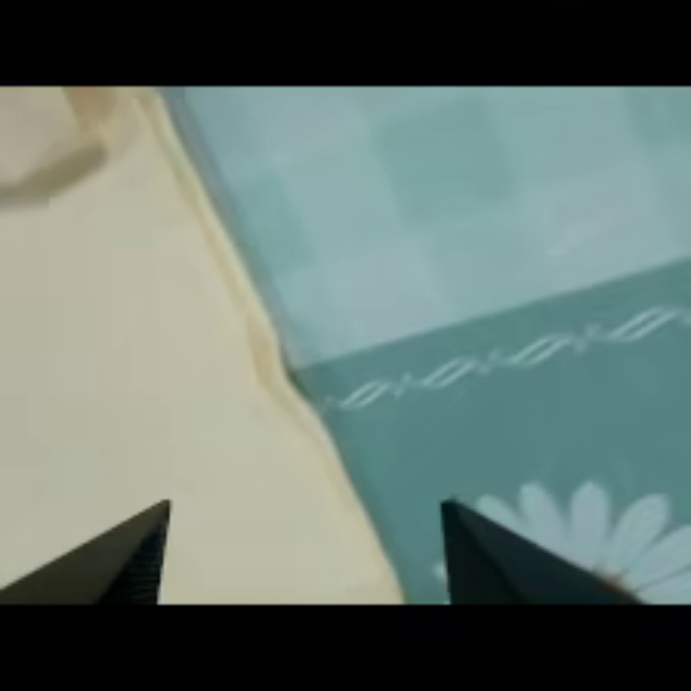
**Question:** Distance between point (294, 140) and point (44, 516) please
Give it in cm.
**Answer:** 24.5 cm or so.

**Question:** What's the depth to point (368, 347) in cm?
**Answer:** Close to 28.0 cm.

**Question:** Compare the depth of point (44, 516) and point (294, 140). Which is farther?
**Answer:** That's point (44, 516).

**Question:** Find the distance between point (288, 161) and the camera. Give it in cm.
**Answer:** That's 26.6 cm.

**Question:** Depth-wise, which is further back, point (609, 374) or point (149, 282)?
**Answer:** The farther one is point (149, 282).

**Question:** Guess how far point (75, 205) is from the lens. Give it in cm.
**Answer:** The depth is 30.5 cm.

